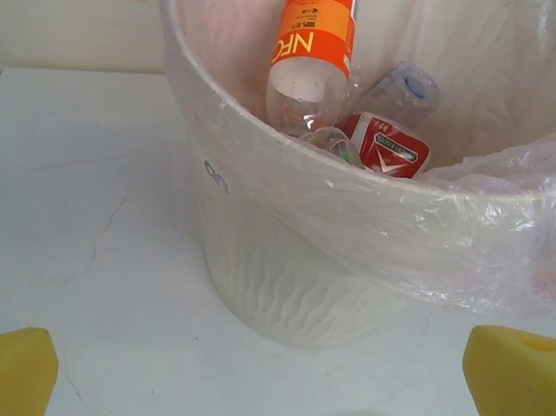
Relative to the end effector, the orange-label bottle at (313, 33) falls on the right.
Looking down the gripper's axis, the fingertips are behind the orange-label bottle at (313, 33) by 23.4 cm.
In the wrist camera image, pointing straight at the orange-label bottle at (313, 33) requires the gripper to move up.
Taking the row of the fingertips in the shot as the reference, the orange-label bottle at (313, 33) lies above it.
